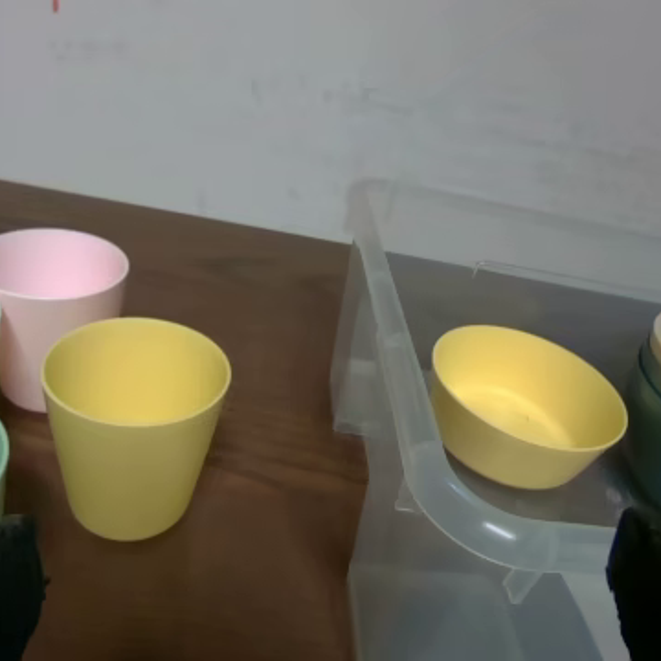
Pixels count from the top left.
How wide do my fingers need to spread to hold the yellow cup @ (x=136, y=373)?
I'd put it at 2.8in.
